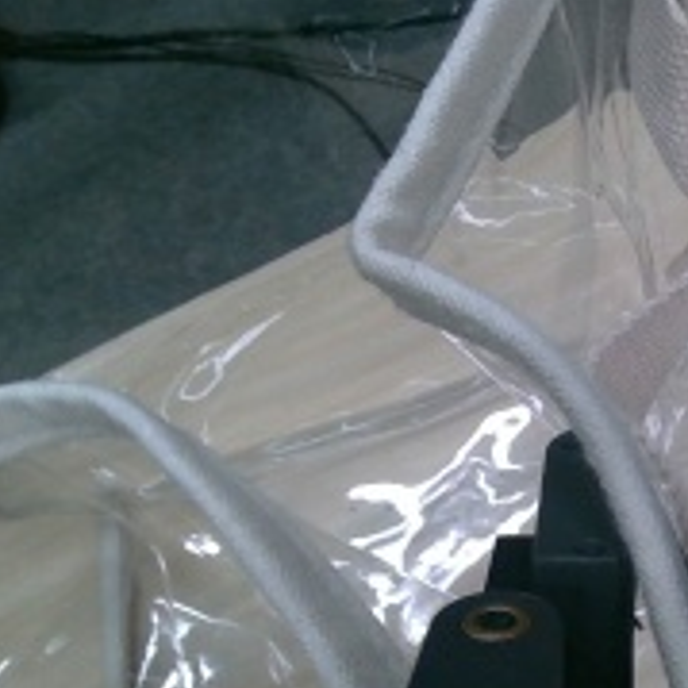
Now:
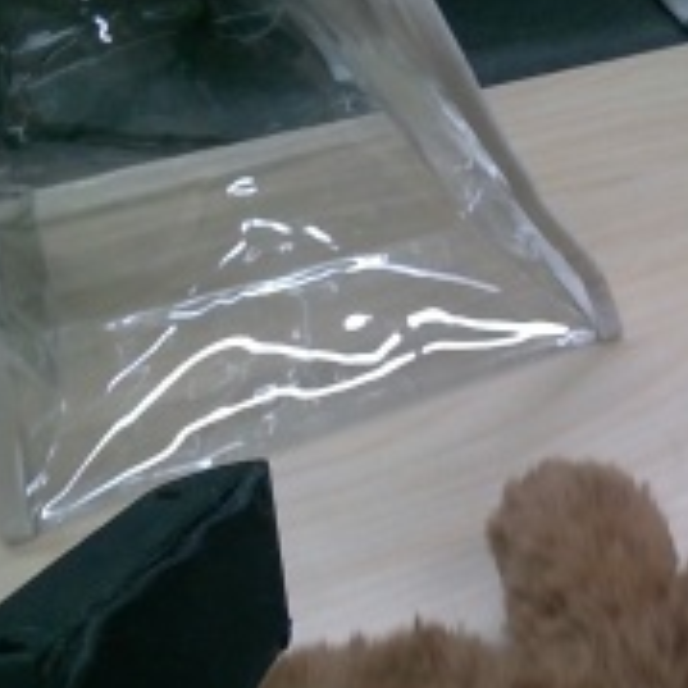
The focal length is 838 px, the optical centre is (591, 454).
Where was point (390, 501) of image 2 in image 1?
out of view
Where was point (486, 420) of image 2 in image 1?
out of view
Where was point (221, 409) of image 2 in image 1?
out of view
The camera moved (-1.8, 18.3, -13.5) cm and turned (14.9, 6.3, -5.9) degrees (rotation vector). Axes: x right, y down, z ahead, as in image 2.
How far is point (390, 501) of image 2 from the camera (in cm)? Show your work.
Match in image 1: out of view, so can't triangulate
Depth ≈ 31.4 cm
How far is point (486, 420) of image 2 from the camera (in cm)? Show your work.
Match in image 1: out of view, so can't triangulate
Depth ≈ 33.9 cm
